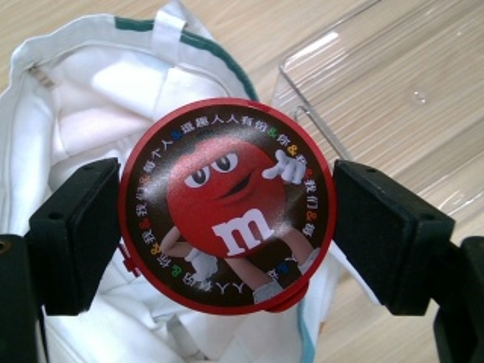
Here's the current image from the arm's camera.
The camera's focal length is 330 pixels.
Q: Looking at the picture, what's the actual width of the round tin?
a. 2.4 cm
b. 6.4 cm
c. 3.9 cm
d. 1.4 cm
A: b
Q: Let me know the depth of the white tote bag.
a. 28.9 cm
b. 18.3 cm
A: a
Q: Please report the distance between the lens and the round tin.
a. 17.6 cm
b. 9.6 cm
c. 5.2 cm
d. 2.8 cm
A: b
